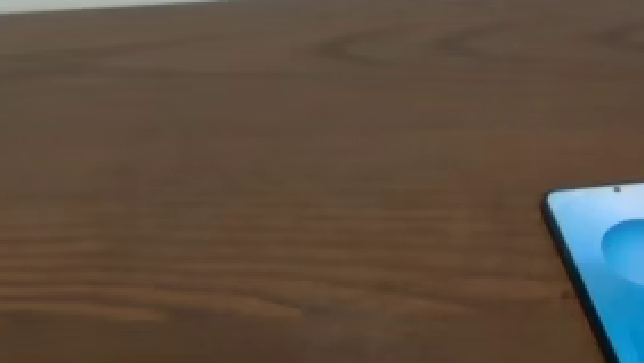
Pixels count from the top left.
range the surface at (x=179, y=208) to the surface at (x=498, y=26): 28 cm
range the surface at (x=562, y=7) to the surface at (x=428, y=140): 21 cm
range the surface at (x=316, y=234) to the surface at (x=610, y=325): 14 cm
